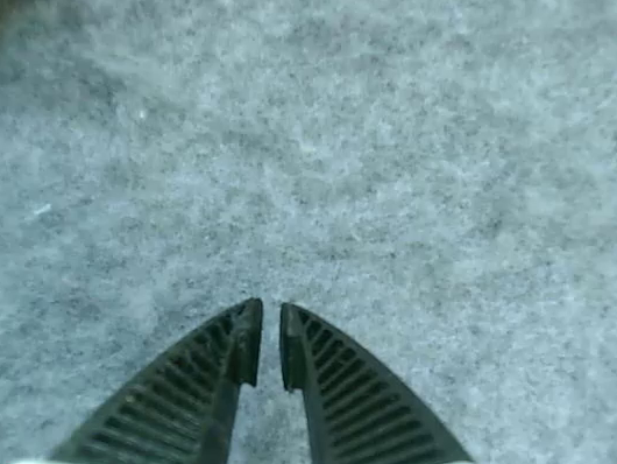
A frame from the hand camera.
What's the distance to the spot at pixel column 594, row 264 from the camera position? 13.6 cm
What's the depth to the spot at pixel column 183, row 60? 14.3 cm
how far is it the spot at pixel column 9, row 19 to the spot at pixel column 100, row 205 6.0 cm
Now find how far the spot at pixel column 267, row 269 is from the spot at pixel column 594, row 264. 8.4 cm
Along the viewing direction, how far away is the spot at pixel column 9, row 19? 14.6 cm
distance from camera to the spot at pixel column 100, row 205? 13.9 cm
